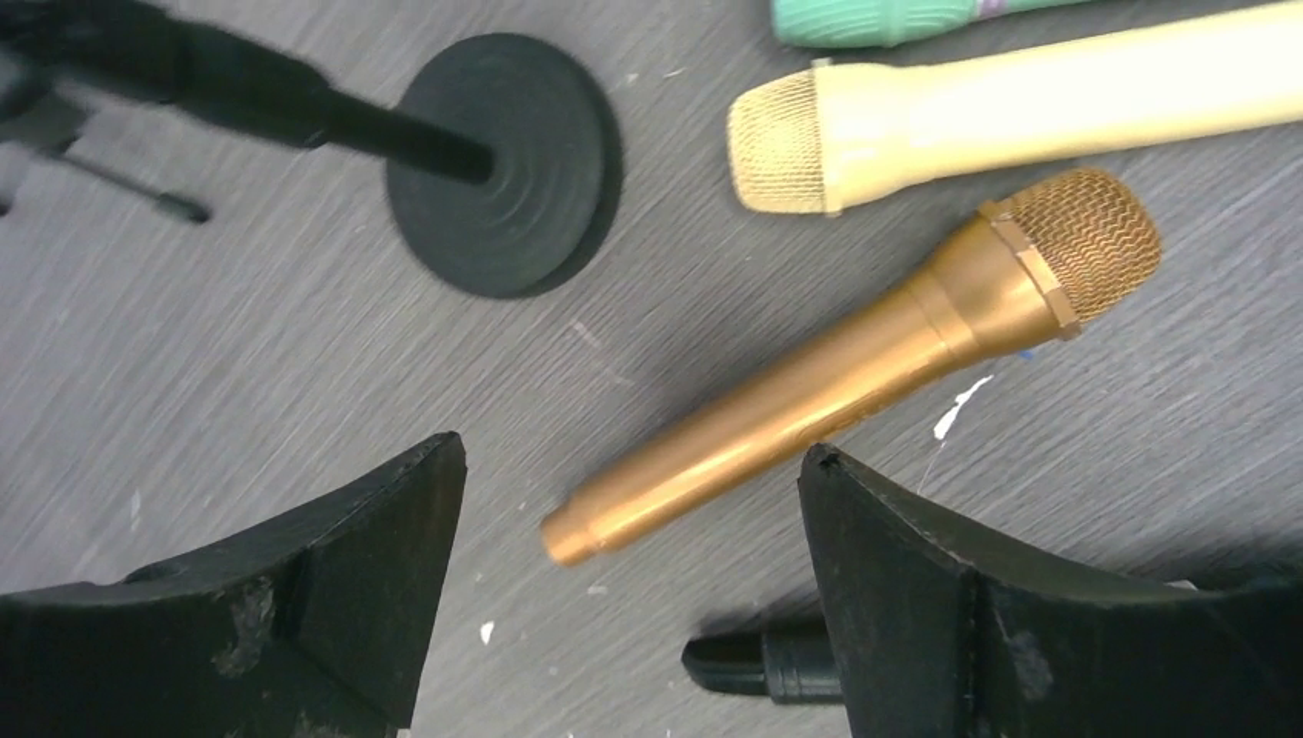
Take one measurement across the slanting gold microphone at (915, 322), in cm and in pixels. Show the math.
Physical size ≈ 18.8 cm
Edge pixels: (617, 463), (1147, 214)
Size in pixels = √((1147 - 617)² + (463 - 214)²) = 586 px
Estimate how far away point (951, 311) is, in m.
0.202
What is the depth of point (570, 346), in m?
0.287
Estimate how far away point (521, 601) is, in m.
0.310
